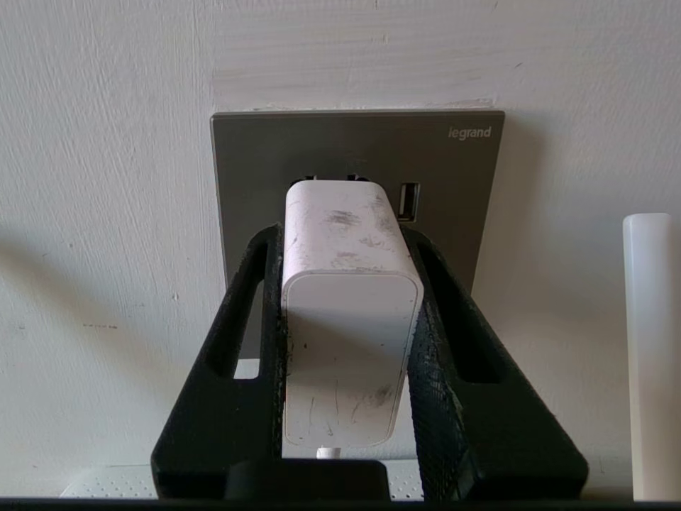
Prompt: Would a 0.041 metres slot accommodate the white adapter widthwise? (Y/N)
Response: Y

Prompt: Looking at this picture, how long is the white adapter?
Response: 0.070 metres

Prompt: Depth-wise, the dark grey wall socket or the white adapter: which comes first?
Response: The white adapter

